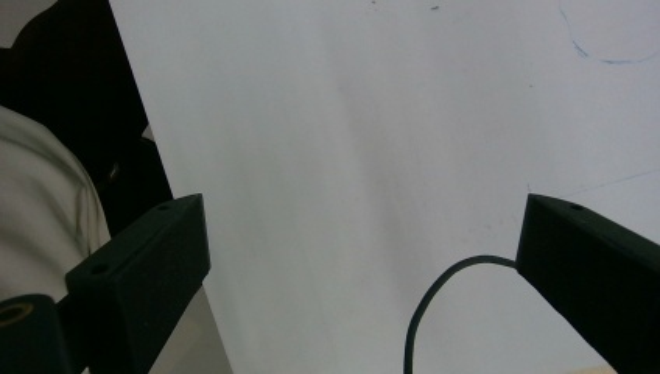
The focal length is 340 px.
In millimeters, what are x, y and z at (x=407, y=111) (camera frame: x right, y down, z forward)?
(59, -57, 258)

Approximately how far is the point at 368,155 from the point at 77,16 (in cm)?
45.1

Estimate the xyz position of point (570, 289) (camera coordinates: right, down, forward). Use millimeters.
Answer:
(57, 24, 79)

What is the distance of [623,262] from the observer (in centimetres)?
6.5

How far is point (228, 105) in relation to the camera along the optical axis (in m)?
0.272

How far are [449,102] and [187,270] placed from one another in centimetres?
23.0

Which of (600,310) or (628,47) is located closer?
(600,310)

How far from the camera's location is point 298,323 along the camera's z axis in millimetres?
277

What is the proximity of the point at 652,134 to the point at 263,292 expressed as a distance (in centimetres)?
31.5

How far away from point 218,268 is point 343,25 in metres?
0.219

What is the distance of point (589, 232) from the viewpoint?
72 millimetres

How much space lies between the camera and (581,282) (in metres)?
0.076

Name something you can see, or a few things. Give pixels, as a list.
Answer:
- black cable [430, 293]

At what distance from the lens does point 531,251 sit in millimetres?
92

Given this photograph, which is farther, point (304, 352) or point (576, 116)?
point (304, 352)

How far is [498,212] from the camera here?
25.6 centimetres

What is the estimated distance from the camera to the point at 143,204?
487 mm

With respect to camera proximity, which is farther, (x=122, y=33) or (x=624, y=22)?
(x=122, y=33)
